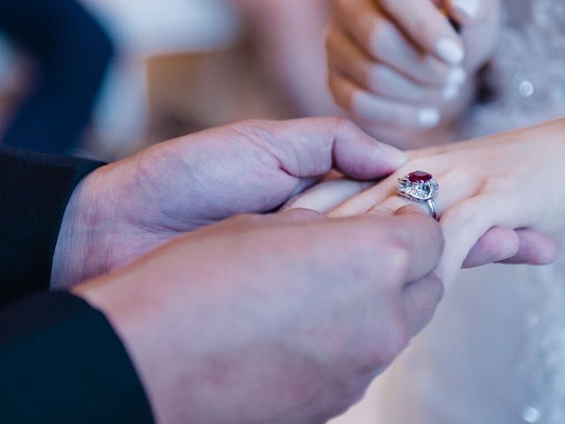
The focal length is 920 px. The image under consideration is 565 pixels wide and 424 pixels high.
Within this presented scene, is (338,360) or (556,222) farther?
(556,222)

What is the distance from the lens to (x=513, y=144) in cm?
81

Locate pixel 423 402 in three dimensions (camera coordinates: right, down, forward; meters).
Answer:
(0.17, 0.23, 1.15)

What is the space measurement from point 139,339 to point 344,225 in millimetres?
151

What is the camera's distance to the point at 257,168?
80cm

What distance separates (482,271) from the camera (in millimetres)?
1070

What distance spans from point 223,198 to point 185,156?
0.17ft

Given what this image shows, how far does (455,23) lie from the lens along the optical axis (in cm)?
90

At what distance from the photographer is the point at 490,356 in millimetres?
1072

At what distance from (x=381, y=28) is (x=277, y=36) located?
1.91 meters

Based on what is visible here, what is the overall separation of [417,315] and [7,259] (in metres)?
0.37

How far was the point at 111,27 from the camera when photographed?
2.66 meters

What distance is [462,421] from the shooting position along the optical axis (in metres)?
1.09

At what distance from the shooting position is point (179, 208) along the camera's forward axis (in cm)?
81

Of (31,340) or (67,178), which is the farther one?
(67,178)

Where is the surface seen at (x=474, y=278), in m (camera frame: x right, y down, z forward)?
(0.22, 0.08, 1.08)

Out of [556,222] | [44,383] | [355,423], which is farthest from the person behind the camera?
[355,423]

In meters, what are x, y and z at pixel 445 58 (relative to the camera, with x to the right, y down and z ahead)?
(0.15, -0.14, 0.86)

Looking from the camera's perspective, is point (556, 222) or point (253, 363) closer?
point (253, 363)

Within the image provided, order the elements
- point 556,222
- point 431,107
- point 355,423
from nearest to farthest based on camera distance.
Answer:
point 556,222 → point 431,107 → point 355,423

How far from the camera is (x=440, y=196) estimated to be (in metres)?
0.79

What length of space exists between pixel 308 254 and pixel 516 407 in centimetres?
57

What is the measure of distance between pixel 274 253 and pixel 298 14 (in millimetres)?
2265
